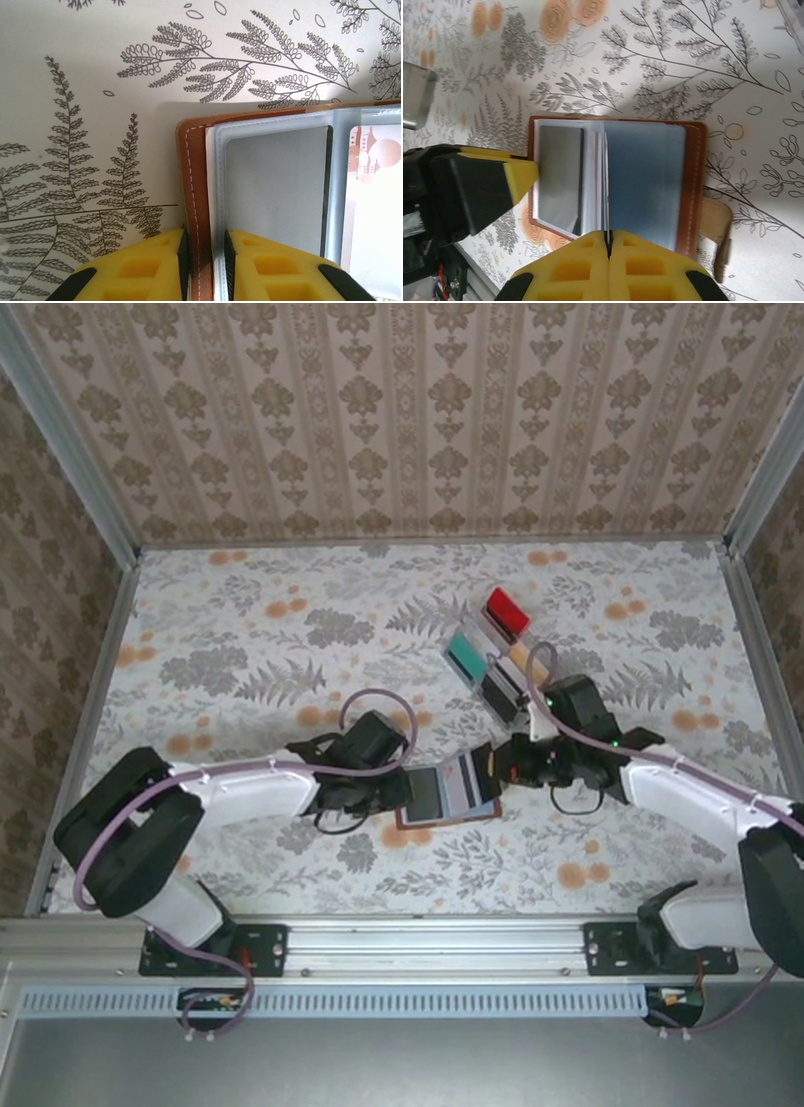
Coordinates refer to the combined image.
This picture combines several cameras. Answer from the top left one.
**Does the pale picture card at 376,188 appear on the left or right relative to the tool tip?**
right

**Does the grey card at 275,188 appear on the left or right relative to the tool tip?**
right

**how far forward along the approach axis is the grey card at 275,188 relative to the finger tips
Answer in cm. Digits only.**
1.6

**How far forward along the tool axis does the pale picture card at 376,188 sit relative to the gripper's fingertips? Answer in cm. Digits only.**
2.7

